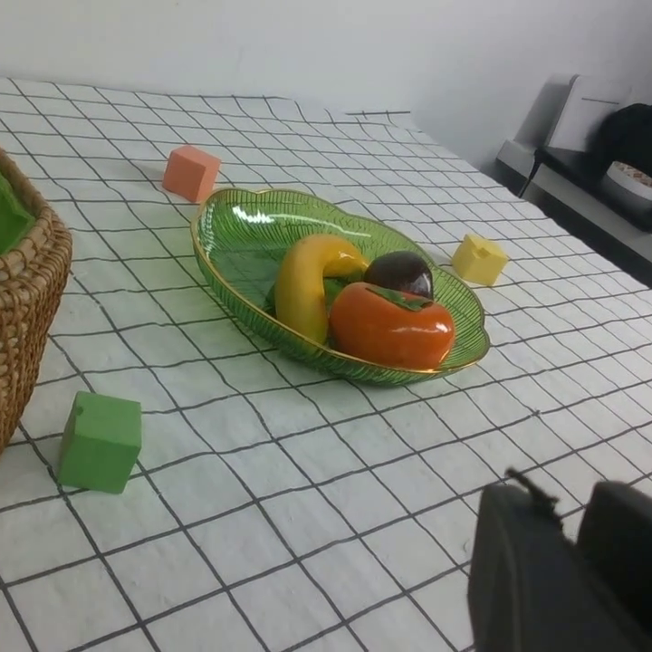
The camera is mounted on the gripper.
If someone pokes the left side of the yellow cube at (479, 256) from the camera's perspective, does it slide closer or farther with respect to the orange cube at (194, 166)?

farther

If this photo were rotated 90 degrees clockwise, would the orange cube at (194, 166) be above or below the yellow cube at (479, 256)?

above

